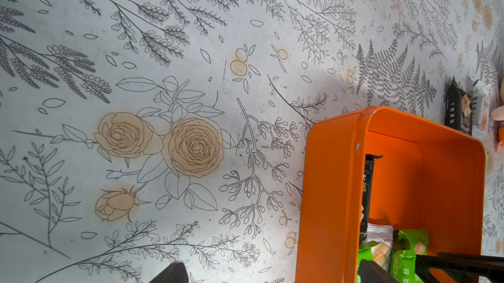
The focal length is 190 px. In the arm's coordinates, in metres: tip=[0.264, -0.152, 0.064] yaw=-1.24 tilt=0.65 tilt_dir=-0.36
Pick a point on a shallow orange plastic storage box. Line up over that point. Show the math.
Shallow orange plastic storage box: pixel (427, 193)
Going straight down, the gripper lands at: (237, 233)
Error right in the image ≈ 0.250 m
Error up in the image ≈ 0.016 m
Image right, in the arm's axes = (cos(yaw), sin(yaw)) = (cos(-1.24), sin(-1.24)) = (0.325, -0.946)
Image up, in the arm's axes = (-sin(yaw), cos(yaw)) = (0.946, 0.325)
Move = error right * image right + error up * image up = 0.250 * (0.325, -0.946) + 0.016 * (0.946, 0.325) = (0.096, -0.231) m
New position = tip + move = (0.264, -0.152) + (0.096, -0.231) = (0.360, -0.383) m
Length of the move = sqrt(0.096^2 + (-0.231)^2) = 0.250 m
Lined up before the move (within 0.02 m)? 0.250 >= 0.02, so no
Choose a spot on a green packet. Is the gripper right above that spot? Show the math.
Green packet: pixel (410, 240)
Going straight down, the gripper lands at: (237, 233)
Error right in the image ≈ 0.183 m
Error up in the image ≈ -0.026 m
Image right, in the arm's axes = (cos(yaw), sin(yaw)) = (cos(-1.24), sin(-1.24)) = (0.325, -0.946)
Image up, in the arm's axes = (-sin(yaw), cos(yaw)) = (0.946, 0.325)
Move = error right * image right + error up * image up = 0.183 * (0.325, -0.946) + (-0.026) * (0.946, 0.325) = (0.035, -0.182) m
New position = tip + move = (0.264, -0.152) + (0.035, -0.182) = (0.299, -0.334) m
Length of the move = sqrt(0.035^2 + (-0.182)^2) = 0.185 m
Lined up (within 0.02 m)? 0.185 >= 0.02, so no
